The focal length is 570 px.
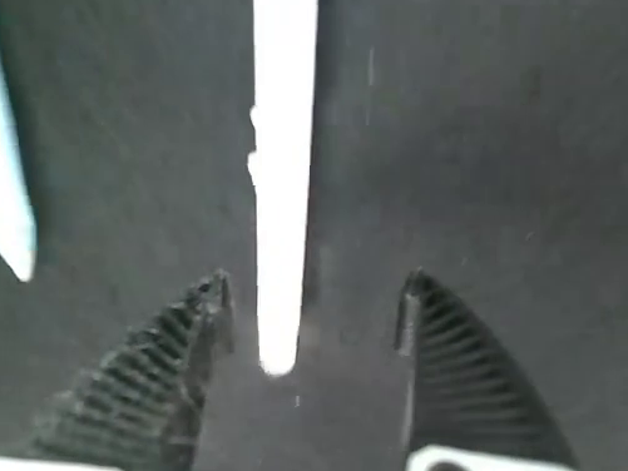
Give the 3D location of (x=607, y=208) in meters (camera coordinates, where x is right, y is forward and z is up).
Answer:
(0.074, 0.150, 0.007)

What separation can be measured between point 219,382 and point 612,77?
13.6 centimetres

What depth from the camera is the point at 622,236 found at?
0.154m

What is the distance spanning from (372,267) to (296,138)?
0.155 ft

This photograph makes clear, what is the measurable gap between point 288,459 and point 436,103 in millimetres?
131

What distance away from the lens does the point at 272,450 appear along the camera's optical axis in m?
0.197

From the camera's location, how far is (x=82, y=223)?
0.501 ft

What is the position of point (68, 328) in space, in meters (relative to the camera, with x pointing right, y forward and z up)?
(-0.075, 0.171, -0.029)

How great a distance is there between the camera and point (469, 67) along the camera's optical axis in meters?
0.131

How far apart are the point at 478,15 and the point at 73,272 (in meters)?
0.125

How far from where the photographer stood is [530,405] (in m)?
0.094

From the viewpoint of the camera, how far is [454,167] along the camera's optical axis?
0.144 m

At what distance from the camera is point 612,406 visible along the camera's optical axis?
184mm

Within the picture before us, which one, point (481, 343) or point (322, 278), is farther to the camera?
point (322, 278)

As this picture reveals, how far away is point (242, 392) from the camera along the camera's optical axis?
0.183m

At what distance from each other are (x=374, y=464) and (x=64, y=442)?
13.8 centimetres

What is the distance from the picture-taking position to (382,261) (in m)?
0.159

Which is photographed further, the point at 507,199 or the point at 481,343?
the point at 507,199

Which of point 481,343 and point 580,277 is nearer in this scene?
point 481,343

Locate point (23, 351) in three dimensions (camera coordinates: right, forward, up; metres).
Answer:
(-0.092, 0.176, -0.037)
